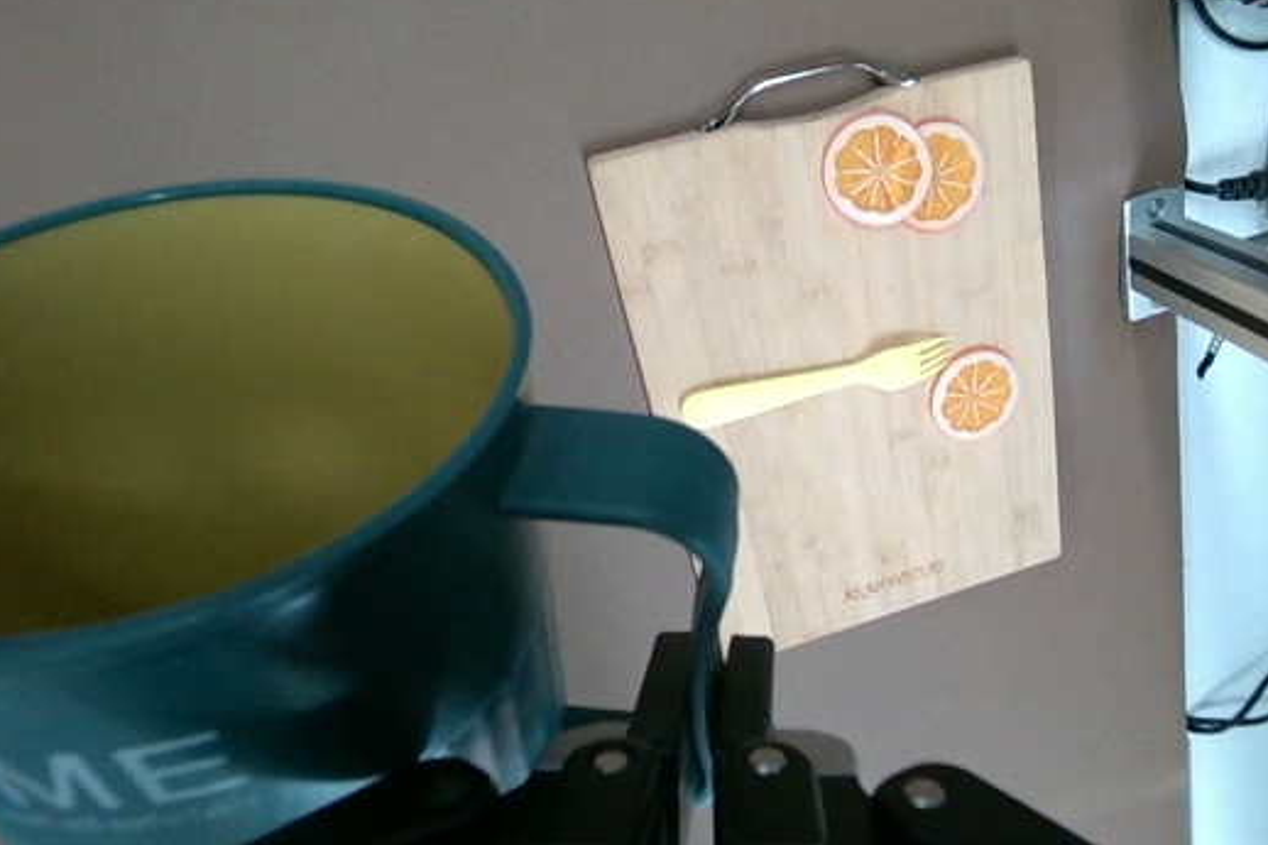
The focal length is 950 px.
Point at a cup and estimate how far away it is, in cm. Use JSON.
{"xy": [250, 505], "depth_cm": 16.3}
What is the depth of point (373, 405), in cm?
15.5
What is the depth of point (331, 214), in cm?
14.0
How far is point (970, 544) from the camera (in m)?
0.616
